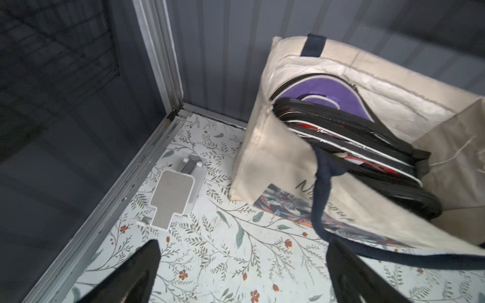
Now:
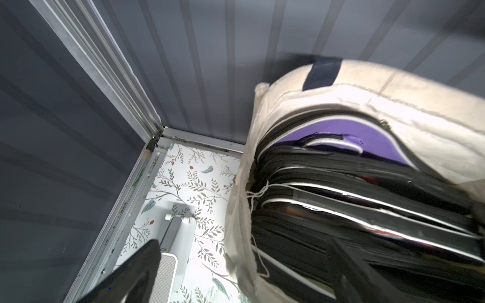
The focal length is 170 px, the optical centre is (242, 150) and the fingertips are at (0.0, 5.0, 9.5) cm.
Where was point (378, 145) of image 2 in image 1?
[350, 104]
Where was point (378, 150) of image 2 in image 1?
[350, 109]
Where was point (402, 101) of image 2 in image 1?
[364, 71]
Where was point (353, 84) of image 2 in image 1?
[334, 59]
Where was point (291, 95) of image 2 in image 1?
[293, 58]
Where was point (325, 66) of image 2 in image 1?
[315, 40]
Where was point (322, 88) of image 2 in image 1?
[313, 58]
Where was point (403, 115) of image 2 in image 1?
[365, 82]
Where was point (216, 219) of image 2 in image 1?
[223, 170]
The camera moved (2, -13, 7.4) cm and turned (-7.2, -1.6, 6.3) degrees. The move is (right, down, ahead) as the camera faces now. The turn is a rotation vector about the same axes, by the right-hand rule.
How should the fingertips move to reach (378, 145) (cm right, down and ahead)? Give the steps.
In image 1: (350, 104)
Lens distortion: small
Corrected for the turn = (350, 104) rotated by (7.2, 1.6, -6.3) degrees = (355, 66)
Parallax in y = 66 − 145 = -79 px
Pixels from centre = 66 − 150 = -84 px
Depth = (focal length × move down − pixels from centre × move ahead) ÷ parallax = (170 × (-13) − (-84) × 7.4) ÷ (-79) = (-2210 − (-621.6)) ÷ (-79) = -1588.4 ÷ (-79) = 20.1 cm
Right of the camera = (x − centre x) × depth ÷ focal length = (378 − 242) × 20.1 ÷ 170 = 16.1 cm
Down from the camera = (y − centre y) × depth ÷ focal length = (145 − 150) × 20.1 ÷ 170 = -0.6 cm
Offset = (right, down, depth) − fingertips = (16.1, -0.6, 20.1) − (0.0, 5.0, 9.5) = (16.1, -5.6, 10.6) cm
Would the fingertips close on that exact spot? no
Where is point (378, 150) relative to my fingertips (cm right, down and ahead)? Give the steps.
In image 1: (350, 109)
Lens distortion: small
Corrected for the turn = (350, 109) rotated by (7.2, 1.6, -6.3) degrees = (355, 72)
Parallax in y = 72 − 150 = -78 px
Pixels from centre = 72 − 150 = -78 px
Depth = (focal length × move down − pixels from centre × move ahead) ÷ parallax = (170 × (-13) − (-78) × 7.4) ÷ (-78) = (-2210 − (-577.2)) ÷ (-78) = -1632.8 ÷ (-78) = 20.9 cm
Right of the camera = (x − centre x) × depth ÷ focal length = (378 − 242) × 20.9 ÷ 170 = 16.7 cm
Down from the camera = (y − centre y) × depth ÷ focal length = (150 − 150) × 20.9 ÷ 170 = 0.0 cm
Offset = (right, down, depth) − fingertips = (16.7, 0.0, 20.9) − (0.0, 5.0, 9.5) = (16.7, -5.0, 11.4) cm
Would the fingertips close on that exact spot? no
